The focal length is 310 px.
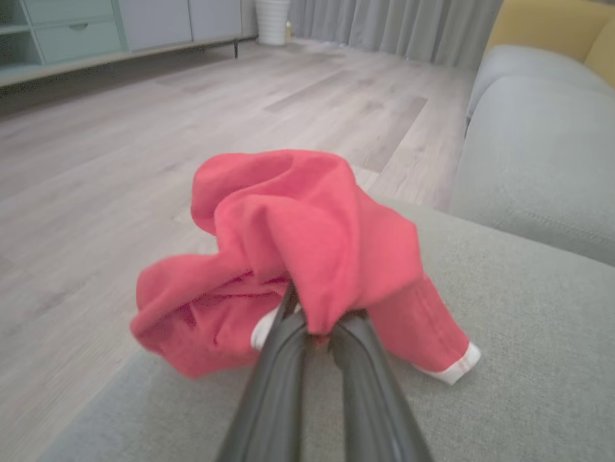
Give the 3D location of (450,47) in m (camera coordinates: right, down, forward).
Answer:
(1.389, -1.792, 3.015)

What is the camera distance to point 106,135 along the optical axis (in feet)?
4.184

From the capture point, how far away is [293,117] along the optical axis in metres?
1.597

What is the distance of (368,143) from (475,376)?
1.329 m

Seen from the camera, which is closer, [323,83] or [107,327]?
[107,327]

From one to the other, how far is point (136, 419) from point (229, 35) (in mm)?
2653

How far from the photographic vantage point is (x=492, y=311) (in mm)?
240

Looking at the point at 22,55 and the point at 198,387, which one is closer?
the point at 198,387

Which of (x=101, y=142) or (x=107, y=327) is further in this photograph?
(x=101, y=142)

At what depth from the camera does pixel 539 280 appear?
0.274m

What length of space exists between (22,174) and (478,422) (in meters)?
1.357

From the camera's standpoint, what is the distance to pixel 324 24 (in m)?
3.411

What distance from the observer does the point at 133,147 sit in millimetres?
1217

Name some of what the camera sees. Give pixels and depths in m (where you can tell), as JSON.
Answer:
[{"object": "pale wood floor", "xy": [39, 193], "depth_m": 0.945}, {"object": "garment", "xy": [301, 250]}]

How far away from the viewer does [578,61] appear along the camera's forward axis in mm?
1939

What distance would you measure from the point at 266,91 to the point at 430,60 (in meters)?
2.146

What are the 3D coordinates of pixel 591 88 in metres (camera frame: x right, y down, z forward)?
(1.119, -0.565, 1.161)

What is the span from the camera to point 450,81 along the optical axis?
8.382ft
